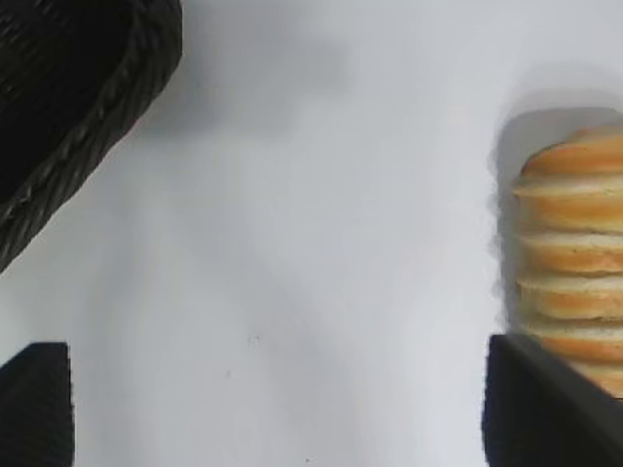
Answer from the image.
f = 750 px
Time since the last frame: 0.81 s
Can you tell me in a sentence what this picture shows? It shows a white surface with a ridged, golden-brown bread-like item at the right edge, part of a dark object with a woven-looking rim at the upper left, and dark gripper fingers in the bottom corners.
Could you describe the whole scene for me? The view looks down on a mostly empty white surface with a few small dark specks. A ridged, golden-brown item that looks like bread is cut off by the right edge, and a dark object with a twisted, woven-looking rim fills the upper left. Two dark gripper fingers poke in from the bottom corners.
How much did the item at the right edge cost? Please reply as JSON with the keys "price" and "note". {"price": null, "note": "The photo doesn't show what it cost, so I can't tell."}
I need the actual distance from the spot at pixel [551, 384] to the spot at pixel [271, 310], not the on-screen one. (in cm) 24.8 cm
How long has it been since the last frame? It has been 0.81 s since the last frame.
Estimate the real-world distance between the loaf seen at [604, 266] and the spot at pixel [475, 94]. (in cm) 8.9 cm
